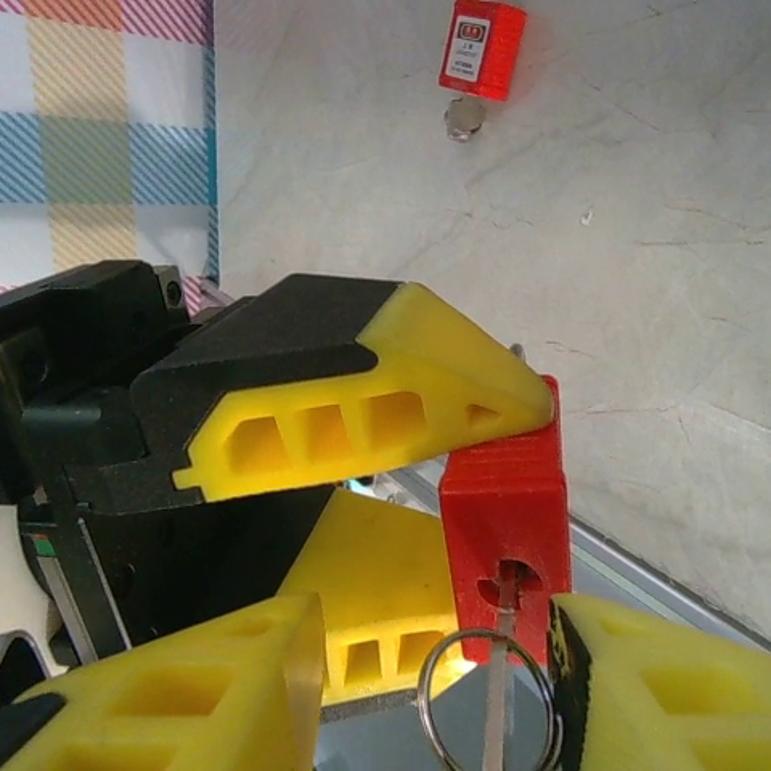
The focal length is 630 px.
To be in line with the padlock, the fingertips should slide 1.2 cm to the right.
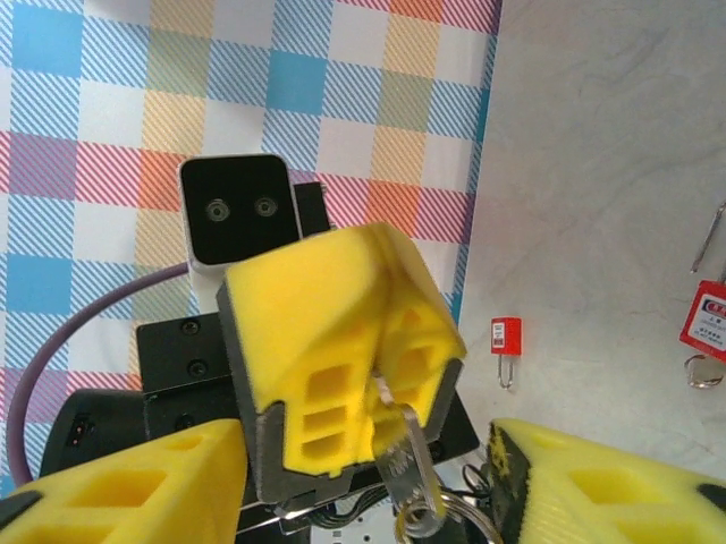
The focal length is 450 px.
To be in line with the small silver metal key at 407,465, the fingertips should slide 0.8 cm to the right.
